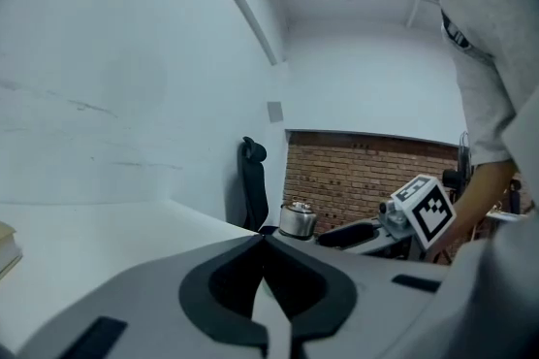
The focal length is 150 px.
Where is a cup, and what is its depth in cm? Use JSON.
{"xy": [297, 219], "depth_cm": 18.5}
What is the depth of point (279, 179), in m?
1.623
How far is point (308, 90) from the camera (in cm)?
151.9
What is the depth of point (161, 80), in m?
0.472
